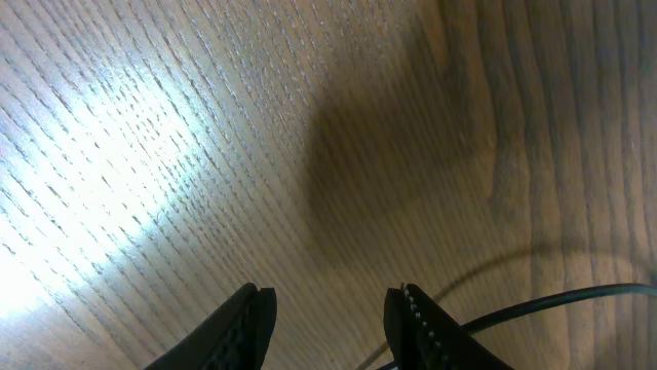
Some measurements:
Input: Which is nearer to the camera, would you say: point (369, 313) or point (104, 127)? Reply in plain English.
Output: Going with point (104, 127).
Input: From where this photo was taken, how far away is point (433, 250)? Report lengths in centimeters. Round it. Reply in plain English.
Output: Approximately 15 centimetres.
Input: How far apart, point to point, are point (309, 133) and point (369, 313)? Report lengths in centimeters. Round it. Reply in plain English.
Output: That's roughly 9 centimetres.
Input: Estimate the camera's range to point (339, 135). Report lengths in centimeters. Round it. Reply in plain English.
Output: It's 13 centimetres away.
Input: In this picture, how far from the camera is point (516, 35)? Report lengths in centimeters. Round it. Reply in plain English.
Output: The camera is 12 centimetres from point (516, 35).
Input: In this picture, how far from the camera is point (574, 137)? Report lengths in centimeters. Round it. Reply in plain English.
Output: Approximately 14 centimetres.
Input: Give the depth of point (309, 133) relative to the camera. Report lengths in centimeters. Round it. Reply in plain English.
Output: Around 12 centimetres.
